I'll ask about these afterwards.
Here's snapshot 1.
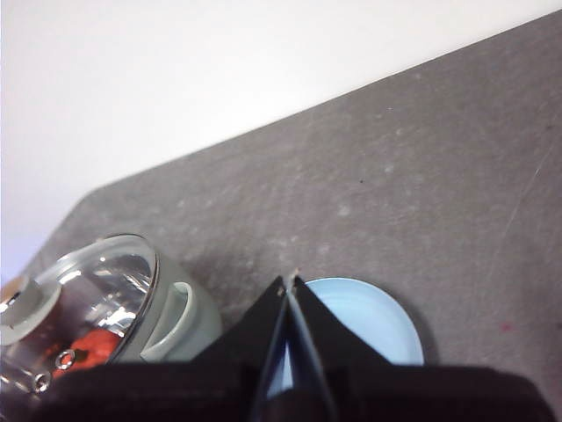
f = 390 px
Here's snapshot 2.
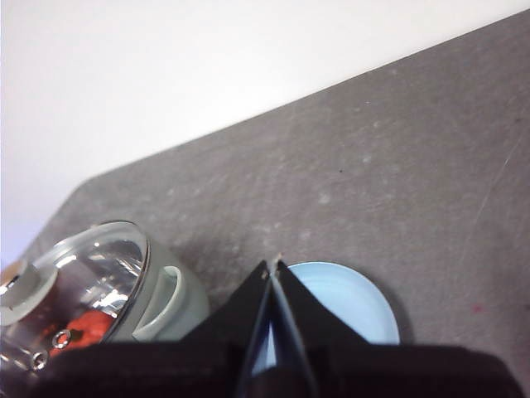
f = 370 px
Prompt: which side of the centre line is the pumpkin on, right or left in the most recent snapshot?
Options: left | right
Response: left

